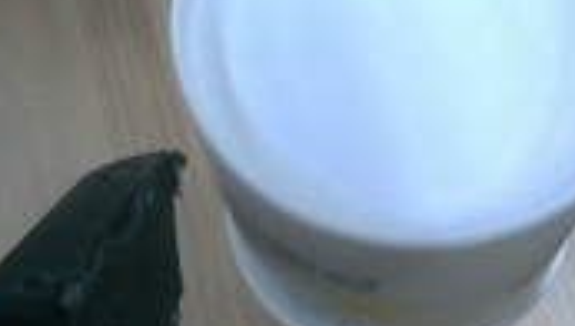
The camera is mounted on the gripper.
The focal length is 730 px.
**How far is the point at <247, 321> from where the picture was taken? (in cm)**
25.7 centimeters from the camera.

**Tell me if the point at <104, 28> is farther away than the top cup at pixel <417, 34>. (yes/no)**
Yes.

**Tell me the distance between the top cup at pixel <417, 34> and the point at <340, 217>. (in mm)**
I get 32 millimeters.

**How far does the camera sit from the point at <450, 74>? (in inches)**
I'd say 4.3 inches.

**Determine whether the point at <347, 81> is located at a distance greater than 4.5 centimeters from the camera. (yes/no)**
Yes.

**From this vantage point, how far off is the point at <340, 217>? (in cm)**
Maybe 10.5 centimeters.

